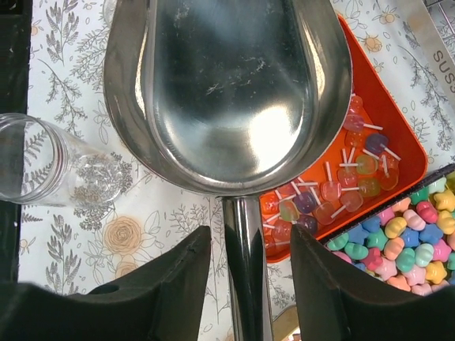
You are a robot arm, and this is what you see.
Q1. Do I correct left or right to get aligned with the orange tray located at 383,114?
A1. Right

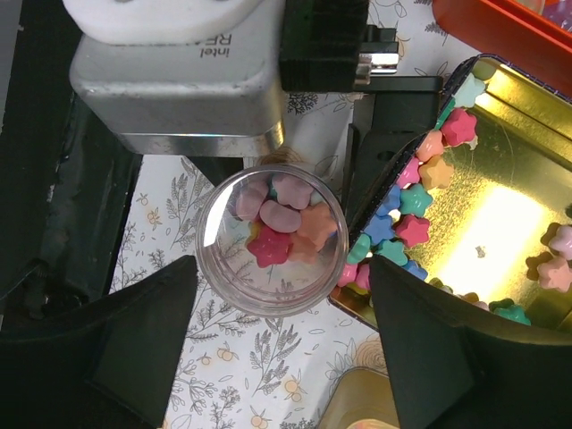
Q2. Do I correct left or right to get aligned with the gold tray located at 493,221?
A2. Right

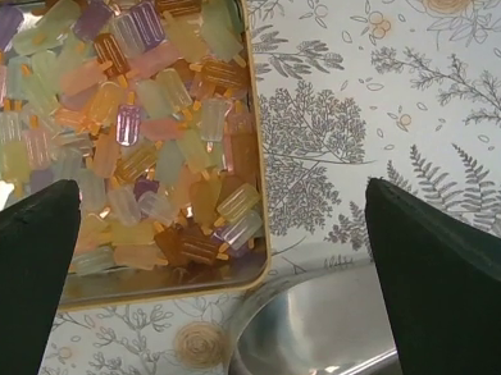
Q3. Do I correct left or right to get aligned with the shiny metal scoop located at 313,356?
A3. Right

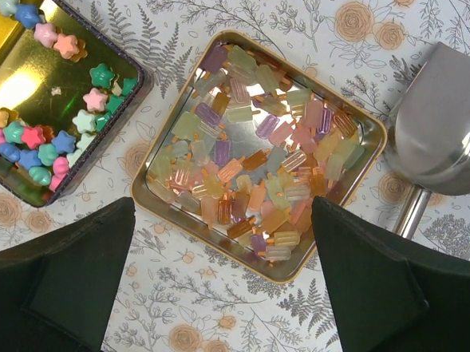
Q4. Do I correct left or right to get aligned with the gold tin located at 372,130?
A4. Right

